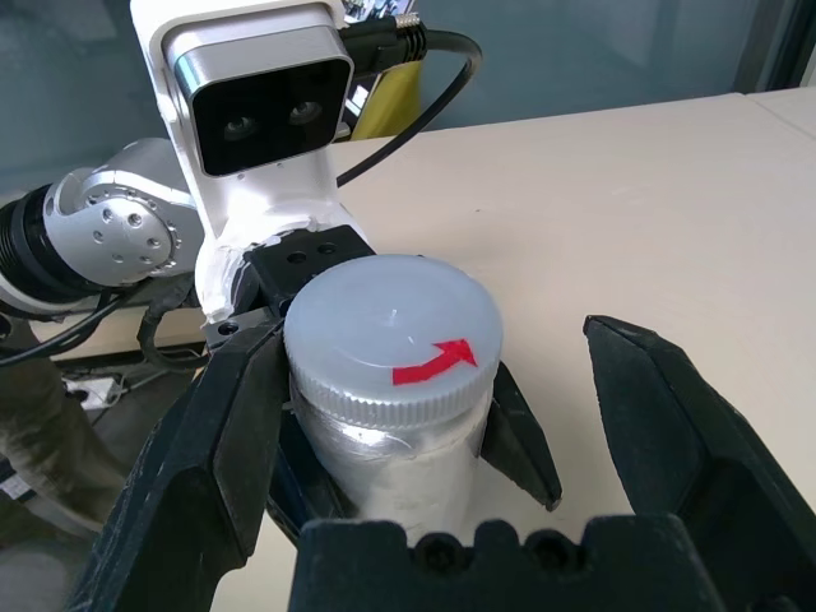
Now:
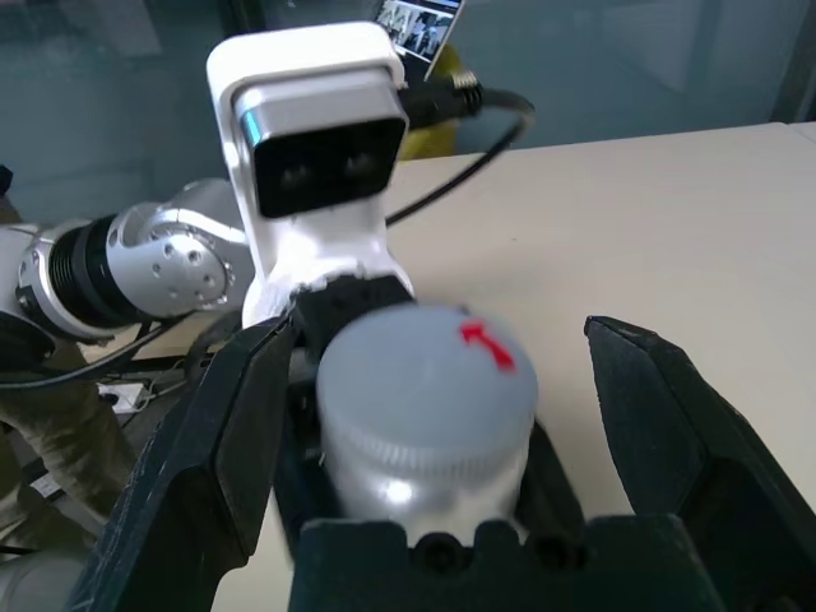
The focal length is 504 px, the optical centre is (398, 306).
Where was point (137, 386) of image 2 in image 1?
[107, 381]
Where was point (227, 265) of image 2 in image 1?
[172, 228]
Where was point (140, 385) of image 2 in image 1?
[111, 380]
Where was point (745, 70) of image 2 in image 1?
[706, 43]
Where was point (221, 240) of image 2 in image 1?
[163, 202]
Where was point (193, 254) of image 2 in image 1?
[132, 217]
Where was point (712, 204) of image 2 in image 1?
[672, 170]
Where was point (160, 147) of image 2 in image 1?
[120, 136]
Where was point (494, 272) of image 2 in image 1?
[458, 243]
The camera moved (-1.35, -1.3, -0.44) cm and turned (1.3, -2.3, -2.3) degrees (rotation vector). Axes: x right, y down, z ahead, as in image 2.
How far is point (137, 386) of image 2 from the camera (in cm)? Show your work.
In image 1: (107, 381)
Lens distortion: small
Without the rotation = (107, 381) rotated by (-1.3, 2.3, 2.3) degrees = (130, 380)
Parallax in x = 130 - 137 = -7 px, too small to triangulate
Depth ~ 157.5 cm
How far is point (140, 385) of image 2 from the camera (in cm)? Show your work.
In image 1: (111, 380)
Lens distortion: small
Without the rotation = (111, 380) rotated by (-1.3, 2.3, 2.3) degrees = (133, 379)
Parallax in x = 133 - 140 = -7 px, too small to triangulate
Depth ~ 157.1 cm
